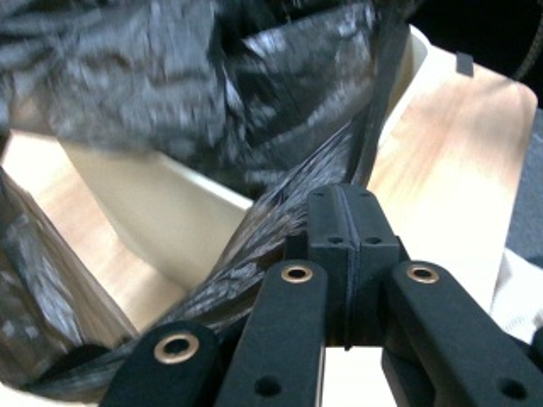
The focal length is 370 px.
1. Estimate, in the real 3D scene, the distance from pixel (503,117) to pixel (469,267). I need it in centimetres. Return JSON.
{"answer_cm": 21.2}
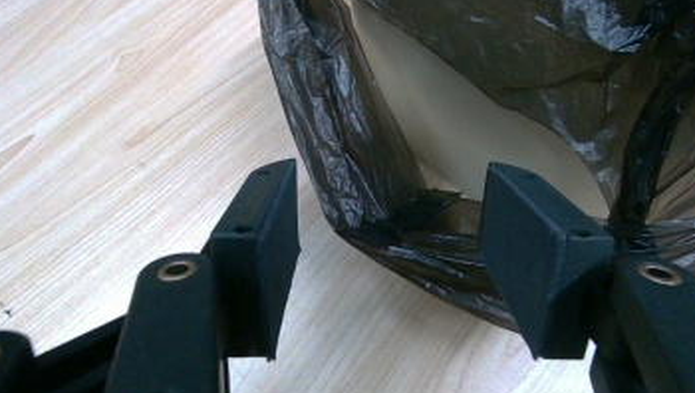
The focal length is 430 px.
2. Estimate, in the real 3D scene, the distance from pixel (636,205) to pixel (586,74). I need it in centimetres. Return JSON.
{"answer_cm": 3.7}
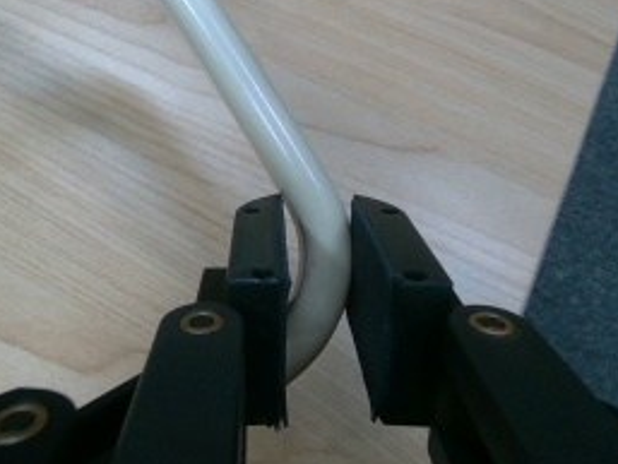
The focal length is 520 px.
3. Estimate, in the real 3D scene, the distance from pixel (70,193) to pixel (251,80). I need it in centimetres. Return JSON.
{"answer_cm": 8.2}
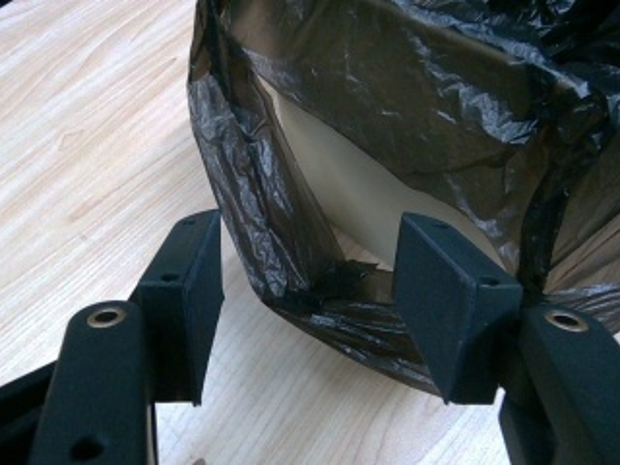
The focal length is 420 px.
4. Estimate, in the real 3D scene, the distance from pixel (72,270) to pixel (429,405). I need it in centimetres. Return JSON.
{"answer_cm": 20.6}
